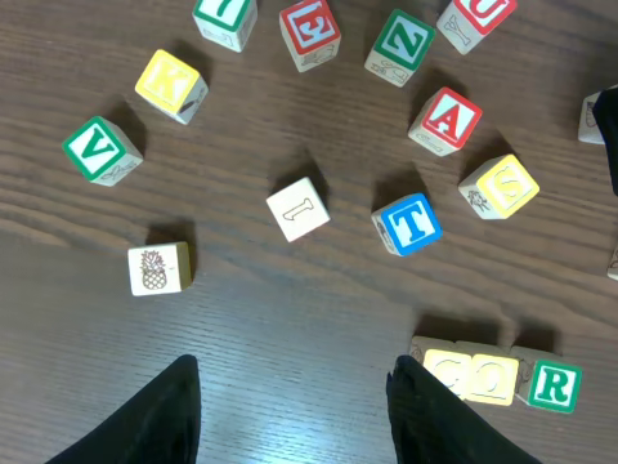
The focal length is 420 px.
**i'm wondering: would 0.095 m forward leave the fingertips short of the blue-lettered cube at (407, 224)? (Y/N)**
Y

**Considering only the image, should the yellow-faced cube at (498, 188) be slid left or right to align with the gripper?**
left

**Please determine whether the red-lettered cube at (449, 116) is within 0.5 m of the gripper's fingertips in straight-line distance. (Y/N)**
Y

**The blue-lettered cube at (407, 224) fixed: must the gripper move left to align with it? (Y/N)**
N

